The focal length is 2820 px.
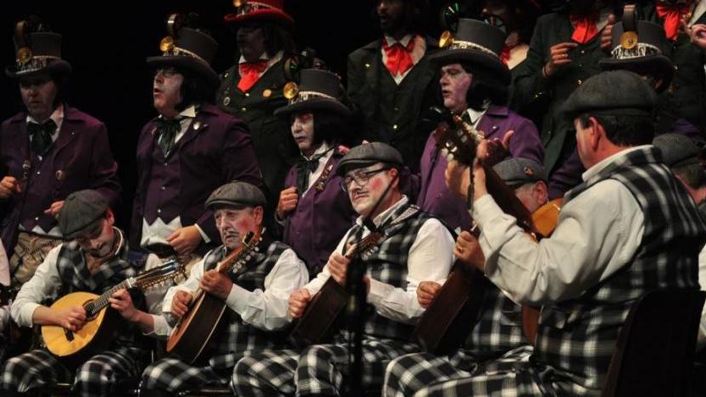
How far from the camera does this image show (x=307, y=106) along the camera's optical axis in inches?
528

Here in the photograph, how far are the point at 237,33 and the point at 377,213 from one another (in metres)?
3.34

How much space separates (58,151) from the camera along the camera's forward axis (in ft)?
48.0

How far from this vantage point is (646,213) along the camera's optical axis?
305 inches

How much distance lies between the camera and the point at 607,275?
7.79 meters

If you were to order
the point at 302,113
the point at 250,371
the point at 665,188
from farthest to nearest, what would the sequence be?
the point at 302,113, the point at 250,371, the point at 665,188

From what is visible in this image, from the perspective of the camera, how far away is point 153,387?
12023mm

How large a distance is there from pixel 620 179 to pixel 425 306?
325cm

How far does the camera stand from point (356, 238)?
1183 cm

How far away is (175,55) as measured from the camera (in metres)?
14.1

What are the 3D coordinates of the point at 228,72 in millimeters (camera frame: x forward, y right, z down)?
(15303, -676, -685)

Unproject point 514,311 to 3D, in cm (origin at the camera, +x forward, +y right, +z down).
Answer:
(1084, 62, 44)

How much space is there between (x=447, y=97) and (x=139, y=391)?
6.28 feet

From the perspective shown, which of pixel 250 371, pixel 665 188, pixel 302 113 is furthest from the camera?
pixel 302 113

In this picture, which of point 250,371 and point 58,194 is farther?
point 58,194

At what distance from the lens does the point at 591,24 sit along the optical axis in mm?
13123

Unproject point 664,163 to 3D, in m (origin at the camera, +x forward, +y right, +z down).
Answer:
(8.05, 0.88, -0.10)

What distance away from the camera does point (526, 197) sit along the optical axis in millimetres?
11214

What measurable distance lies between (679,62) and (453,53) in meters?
1.00

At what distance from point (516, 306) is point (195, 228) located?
2.90m

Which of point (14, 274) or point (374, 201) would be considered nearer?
point (374, 201)

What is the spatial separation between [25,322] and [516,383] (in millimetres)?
5154
